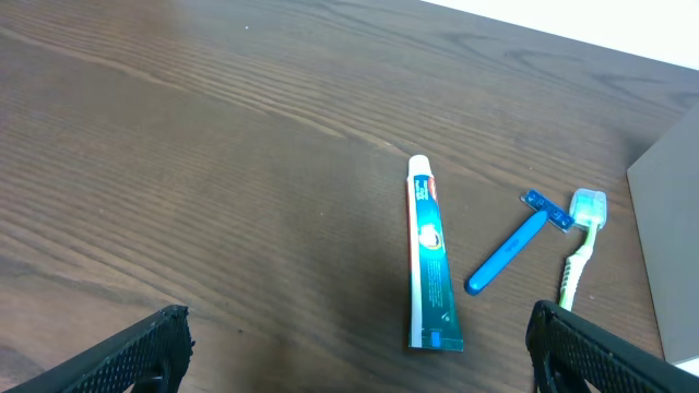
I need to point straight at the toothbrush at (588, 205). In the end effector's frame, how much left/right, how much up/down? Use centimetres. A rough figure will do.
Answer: In the end effector's frame, pointing the fingers straight at the toothbrush at (588, 205) calls for a shift of 19 centimetres to the right and 6 centimetres down.
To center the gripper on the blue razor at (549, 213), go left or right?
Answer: Going by the photo, right.
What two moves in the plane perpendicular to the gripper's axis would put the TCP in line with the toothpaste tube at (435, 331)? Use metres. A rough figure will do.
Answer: The gripper should go 0.05 metres to the right and 0.09 metres down.
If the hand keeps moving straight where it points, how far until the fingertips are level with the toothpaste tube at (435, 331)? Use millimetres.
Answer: That'd be 82 millimetres.
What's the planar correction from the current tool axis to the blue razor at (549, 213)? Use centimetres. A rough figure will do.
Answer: The alignment correction needed for the blue razor at (549, 213) in gripper coordinates is 16 centimetres to the right and 6 centimetres down.
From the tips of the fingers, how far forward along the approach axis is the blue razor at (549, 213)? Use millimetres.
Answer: 174 millimetres from the fingertips.
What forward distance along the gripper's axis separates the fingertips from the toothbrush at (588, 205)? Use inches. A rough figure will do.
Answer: 7 inches in the pointing direction.
